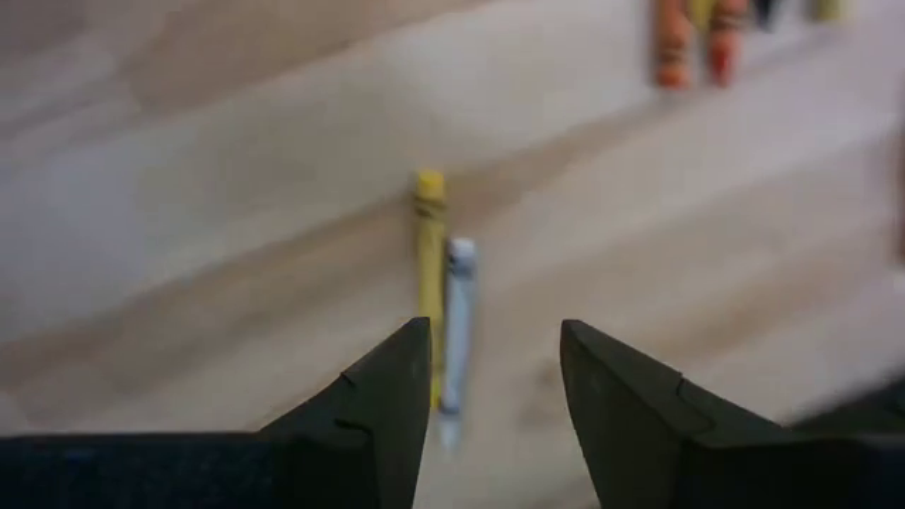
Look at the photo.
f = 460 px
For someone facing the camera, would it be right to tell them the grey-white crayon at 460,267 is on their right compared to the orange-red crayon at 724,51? Yes.
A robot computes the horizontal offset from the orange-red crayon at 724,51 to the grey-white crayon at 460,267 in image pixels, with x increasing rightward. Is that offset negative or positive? Negative.
